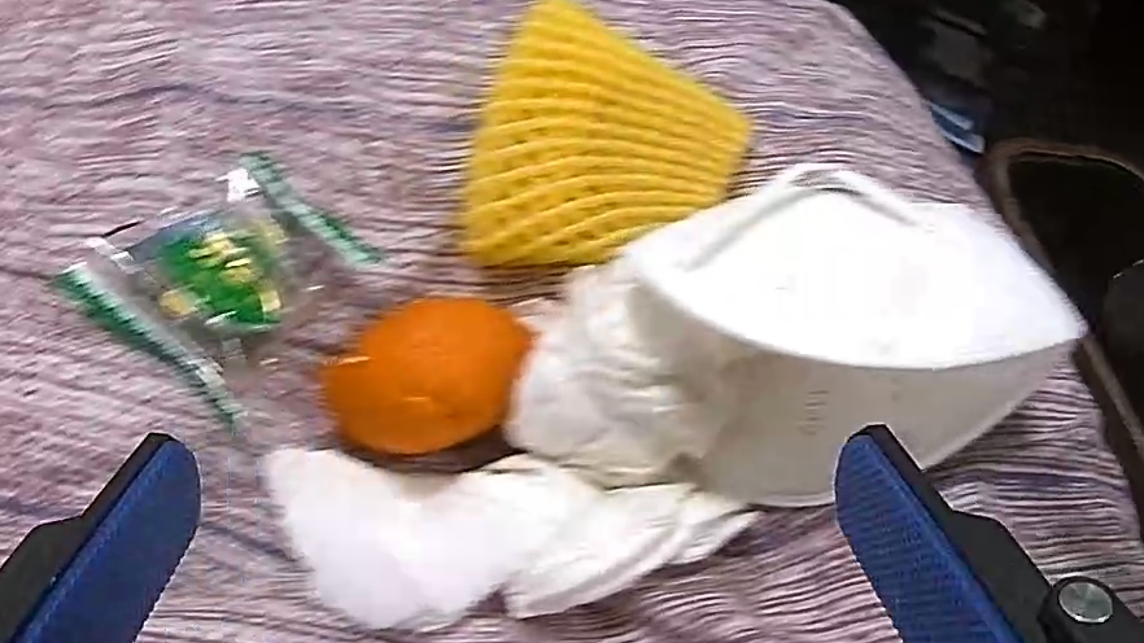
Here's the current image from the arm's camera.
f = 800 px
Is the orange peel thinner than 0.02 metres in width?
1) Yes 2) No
2
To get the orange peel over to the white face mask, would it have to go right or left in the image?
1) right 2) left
1
